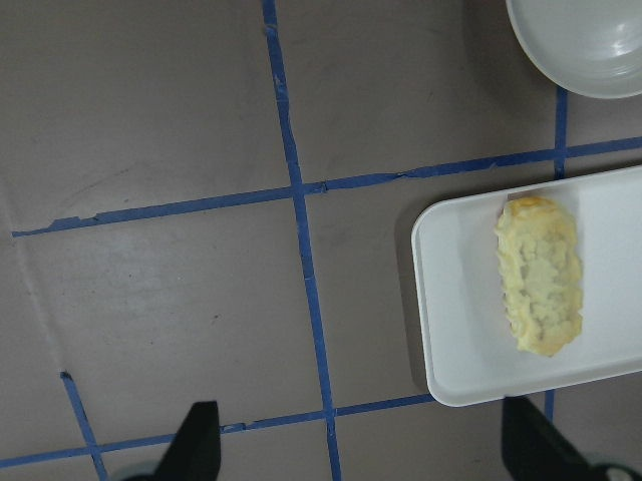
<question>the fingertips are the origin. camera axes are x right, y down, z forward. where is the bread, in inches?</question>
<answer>[6.9, -1.3, 9.6]</answer>
